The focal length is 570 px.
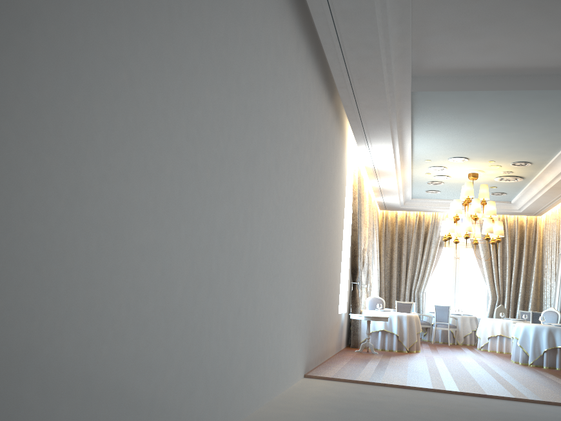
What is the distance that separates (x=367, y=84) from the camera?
8.05m

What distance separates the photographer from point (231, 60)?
4.30 metres

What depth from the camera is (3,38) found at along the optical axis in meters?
1.95

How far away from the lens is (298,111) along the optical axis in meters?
6.77

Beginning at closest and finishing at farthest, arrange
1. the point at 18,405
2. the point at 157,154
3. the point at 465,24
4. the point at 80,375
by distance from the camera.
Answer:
the point at 18,405
the point at 80,375
the point at 157,154
the point at 465,24

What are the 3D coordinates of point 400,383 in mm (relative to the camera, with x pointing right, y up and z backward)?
(1609, -2322, -7635)

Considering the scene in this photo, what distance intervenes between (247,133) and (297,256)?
8.54 feet

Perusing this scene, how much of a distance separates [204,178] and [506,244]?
1615 centimetres

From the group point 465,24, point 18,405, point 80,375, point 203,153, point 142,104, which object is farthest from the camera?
point 465,24

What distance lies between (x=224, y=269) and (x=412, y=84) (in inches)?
226

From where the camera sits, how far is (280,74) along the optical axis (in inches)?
229

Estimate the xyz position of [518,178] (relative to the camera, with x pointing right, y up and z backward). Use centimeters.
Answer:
(583, 77, -1409)

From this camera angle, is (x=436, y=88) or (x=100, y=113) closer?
(x=100, y=113)

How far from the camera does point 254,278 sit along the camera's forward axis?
16.9 ft

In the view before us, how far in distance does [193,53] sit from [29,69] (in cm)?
162

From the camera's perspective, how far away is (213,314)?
4119mm

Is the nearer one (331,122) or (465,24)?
(465,24)

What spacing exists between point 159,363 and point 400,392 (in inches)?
183

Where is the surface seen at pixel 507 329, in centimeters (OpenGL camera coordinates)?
(573, -300, -1449)

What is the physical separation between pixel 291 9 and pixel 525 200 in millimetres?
12267

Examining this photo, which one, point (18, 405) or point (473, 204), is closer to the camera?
point (18, 405)

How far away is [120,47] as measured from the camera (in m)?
2.71

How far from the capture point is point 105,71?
259cm
